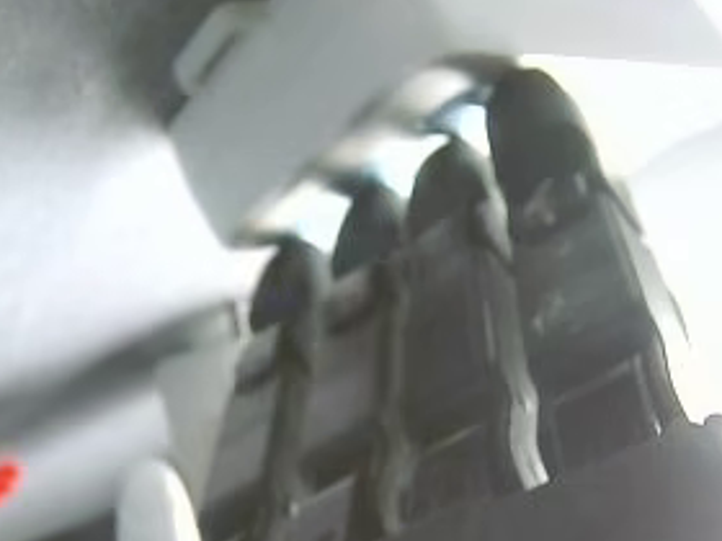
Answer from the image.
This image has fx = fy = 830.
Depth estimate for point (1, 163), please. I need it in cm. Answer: 17.9
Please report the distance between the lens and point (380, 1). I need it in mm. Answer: 163
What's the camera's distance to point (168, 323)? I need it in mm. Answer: 346
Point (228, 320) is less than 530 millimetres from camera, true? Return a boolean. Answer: True
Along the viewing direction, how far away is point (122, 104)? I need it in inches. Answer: 7.2
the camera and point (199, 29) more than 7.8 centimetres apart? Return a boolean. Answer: True
